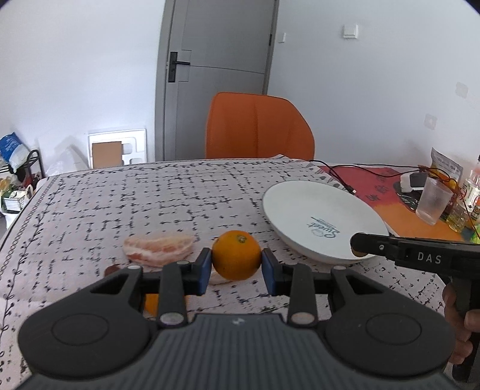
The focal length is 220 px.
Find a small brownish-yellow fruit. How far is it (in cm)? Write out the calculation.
Pixel: (235, 251)
Edges: (236, 230), (236, 280)
Apparent size = 280 − 230 = 50 px
True size ≈ 3.4 cm
Depth = focal length × true size ÷ apparent size = 220 × 3.4 ÷ 50 = 15.0 cm
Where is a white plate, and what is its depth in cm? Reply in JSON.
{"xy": [317, 218], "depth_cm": 35.3}
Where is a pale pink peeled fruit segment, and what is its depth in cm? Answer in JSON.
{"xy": [154, 249], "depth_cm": 23.2}
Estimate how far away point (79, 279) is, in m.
0.192
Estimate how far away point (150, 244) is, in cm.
23.9
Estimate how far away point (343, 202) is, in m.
0.371
